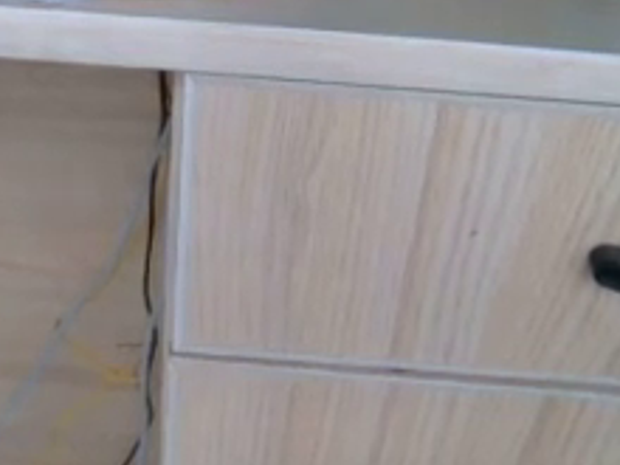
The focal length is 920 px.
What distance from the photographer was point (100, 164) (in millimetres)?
856

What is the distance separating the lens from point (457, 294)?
1.264 ft

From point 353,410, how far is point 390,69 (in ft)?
0.582

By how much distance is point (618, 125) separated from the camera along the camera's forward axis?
339 mm

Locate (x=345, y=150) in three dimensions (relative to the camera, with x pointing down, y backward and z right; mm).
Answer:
(-30, -344, 13)

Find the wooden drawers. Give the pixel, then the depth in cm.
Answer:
(460,238), 36.8 cm

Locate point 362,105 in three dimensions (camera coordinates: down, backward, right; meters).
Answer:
(-0.046, -0.333, 0.019)

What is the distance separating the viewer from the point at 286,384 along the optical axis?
0.416 m

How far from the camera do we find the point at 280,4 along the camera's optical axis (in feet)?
1.068

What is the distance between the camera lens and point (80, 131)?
83.5 cm

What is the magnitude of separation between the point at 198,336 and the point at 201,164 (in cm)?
8.9

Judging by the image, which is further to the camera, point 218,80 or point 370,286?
point 370,286

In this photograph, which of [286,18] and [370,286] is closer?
[286,18]

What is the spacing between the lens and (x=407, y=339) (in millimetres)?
400

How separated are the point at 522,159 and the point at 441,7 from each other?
6.4 centimetres

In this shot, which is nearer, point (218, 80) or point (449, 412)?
point (218, 80)

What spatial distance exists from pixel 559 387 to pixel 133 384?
0.677 m

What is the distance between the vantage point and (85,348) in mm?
977
